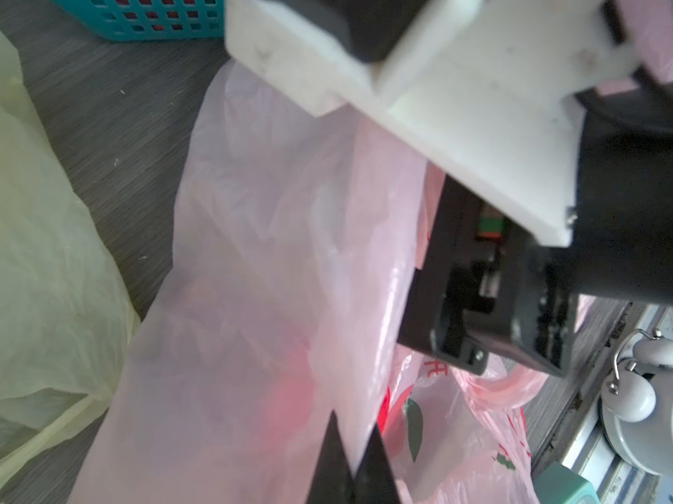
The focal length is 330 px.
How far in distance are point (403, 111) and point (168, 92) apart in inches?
7.98

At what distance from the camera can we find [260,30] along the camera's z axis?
60mm

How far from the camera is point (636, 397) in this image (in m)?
0.237

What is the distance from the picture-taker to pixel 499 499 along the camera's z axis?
16.7 centimetres

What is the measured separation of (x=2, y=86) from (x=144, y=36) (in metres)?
0.077

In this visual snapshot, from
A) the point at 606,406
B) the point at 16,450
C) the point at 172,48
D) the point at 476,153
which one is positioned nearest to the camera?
the point at 476,153

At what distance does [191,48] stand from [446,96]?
21.4cm

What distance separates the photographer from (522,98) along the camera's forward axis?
0.070 metres

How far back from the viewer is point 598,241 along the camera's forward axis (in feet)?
0.265

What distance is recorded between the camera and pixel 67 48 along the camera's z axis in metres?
0.197

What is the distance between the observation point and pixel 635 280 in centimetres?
8.1

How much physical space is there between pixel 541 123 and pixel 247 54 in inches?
2.58

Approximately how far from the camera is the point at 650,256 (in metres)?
0.075

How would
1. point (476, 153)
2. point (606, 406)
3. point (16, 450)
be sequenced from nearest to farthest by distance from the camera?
1. point (476, 153)
2. point (16, 450)
3. point (606, 406)

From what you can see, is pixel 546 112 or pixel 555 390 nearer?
pixel 546 112

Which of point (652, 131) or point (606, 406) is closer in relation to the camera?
point (652, 131)

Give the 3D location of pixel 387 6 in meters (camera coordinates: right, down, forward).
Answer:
(0.008, -0.036, 0.050)

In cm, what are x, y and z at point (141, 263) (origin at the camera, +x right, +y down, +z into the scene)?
(-11.4, 0.6, 19.4)

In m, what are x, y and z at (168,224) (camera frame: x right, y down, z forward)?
(-0.101, -0.016, 0.199)

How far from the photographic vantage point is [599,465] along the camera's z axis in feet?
0.862

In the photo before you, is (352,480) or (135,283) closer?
(352,480)

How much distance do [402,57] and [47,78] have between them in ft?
0.776

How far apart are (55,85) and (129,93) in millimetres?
38
